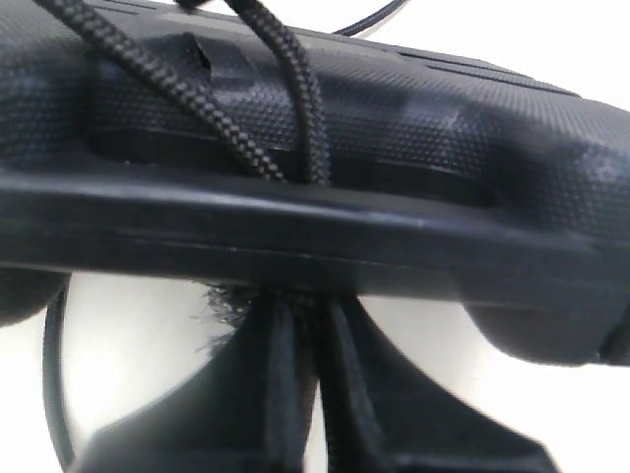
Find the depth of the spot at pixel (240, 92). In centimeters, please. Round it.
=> approx. 9 cm
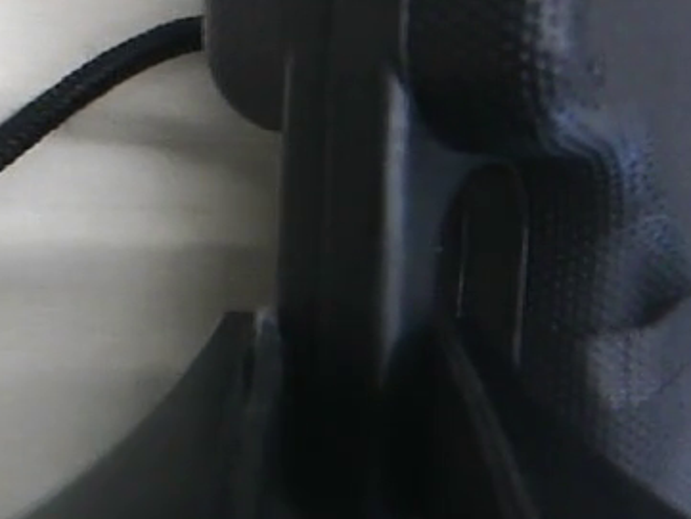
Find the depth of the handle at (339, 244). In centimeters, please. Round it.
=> approx. 11 cm
